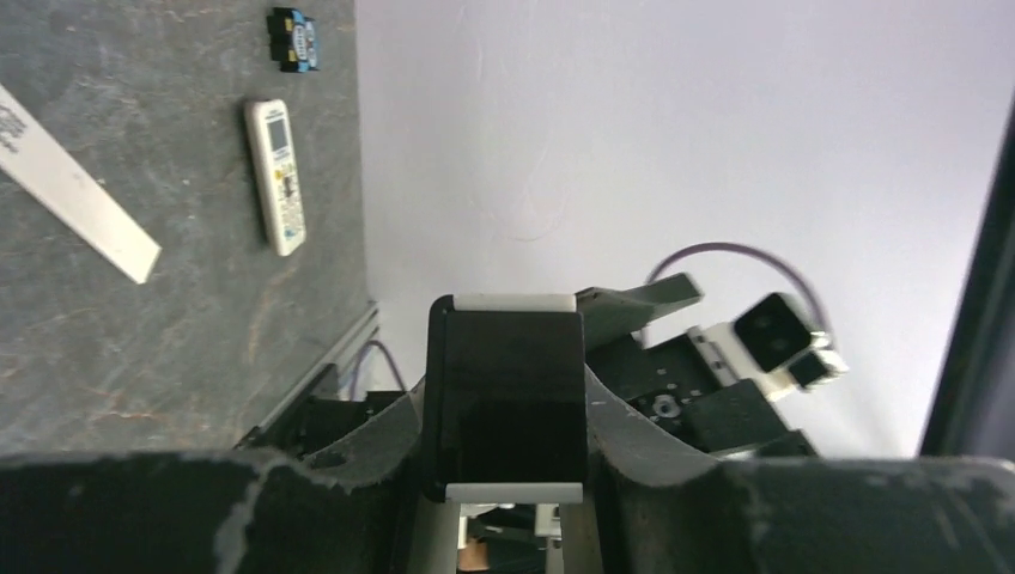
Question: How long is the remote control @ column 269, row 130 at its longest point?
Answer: 13.0 centimeters.

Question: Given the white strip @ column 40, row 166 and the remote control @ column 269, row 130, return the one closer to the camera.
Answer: The white strip.

